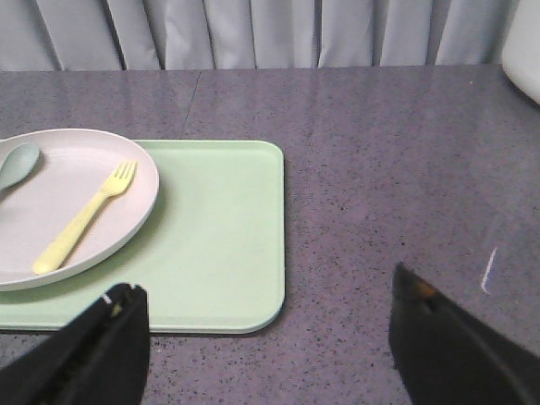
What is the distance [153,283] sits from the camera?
386 mm

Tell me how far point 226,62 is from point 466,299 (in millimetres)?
527

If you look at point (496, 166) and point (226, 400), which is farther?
point (496, 166)

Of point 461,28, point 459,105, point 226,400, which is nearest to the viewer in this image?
point 226,400

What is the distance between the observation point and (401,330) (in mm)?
109

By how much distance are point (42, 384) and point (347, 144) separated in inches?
20.14

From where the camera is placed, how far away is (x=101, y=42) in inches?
28.15

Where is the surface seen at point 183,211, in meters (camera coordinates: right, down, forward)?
(-0.087, 0.009, 0.458)

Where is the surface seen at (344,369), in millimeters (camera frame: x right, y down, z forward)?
(52, 117, 329)

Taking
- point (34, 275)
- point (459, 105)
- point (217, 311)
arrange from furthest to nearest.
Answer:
1. point (459, 105)
2. point (34, 275)
3. point (217, 311)

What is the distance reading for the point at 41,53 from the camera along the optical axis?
2.386 feet

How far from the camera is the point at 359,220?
44.9cm

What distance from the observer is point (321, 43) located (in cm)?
71.5

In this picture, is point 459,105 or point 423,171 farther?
point 459,105

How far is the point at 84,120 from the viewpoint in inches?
23.88

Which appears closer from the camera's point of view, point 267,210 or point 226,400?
point 226,400

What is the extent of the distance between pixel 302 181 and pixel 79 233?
232 millimetres

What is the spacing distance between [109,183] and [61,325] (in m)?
0.182

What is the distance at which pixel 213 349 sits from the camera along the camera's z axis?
0.341 metres

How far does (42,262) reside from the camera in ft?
1.308

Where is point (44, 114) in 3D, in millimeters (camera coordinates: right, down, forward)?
(-311, -122, 621)

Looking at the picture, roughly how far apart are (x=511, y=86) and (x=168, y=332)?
597mm

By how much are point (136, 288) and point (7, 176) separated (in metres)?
0.472
